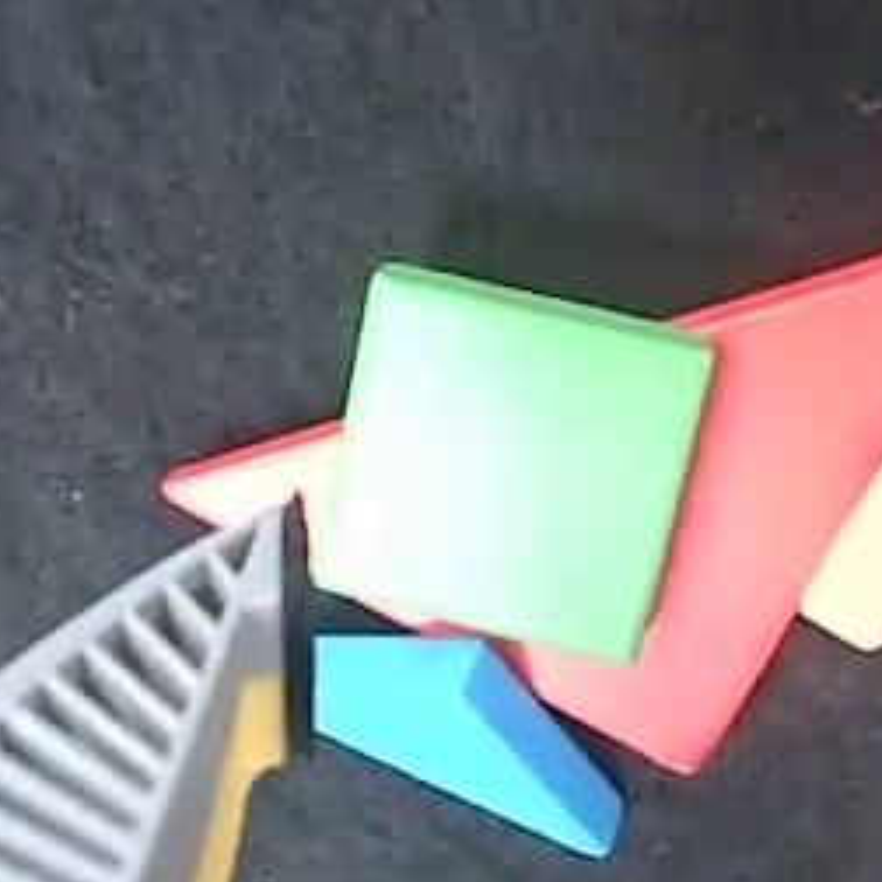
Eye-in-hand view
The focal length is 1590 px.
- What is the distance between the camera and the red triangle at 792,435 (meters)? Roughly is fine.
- 0.16 m, roughly.
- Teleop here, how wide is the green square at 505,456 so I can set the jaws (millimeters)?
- It measures about 34 mm.
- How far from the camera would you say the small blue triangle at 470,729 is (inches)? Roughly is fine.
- I'd estimate 7 in.
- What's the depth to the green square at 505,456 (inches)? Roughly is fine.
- Its depth is about 6 in.
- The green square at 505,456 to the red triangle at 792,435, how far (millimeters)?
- approx 30 mm
